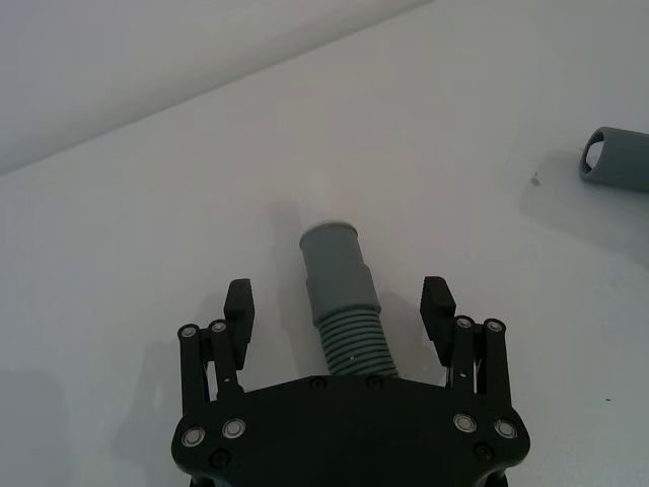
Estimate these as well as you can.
Question: What margin of depth does the spot at (x=452, y=201) have over the spot at (x=438, y=444)?
Answer: About 12.3 centimetres.

Question: Compute the depth difference, the spot at (x=551, y=370) minus the spot at (x=242, y=457).
Answer: About 7.8 centimetres.

Question: From this vantage point, how far off is the spot at (x=374, y=416)?
Answer: About 10.2 centimetres.

Question: Give me the depth of the spot at (x=625, y=437).
Answer: About 15.8 centimetres.

Question: Distance of the spot at (x=514, y=234) from the lens?
Answer: About 20.9 centimetres.

